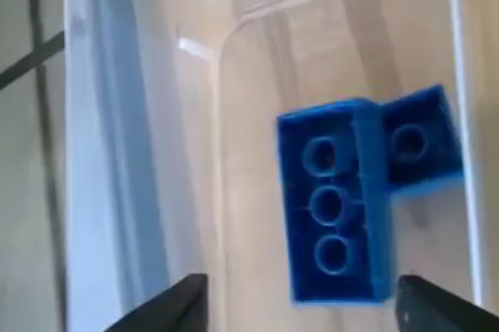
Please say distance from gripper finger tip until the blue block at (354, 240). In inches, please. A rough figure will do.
Roughly 2 inches.
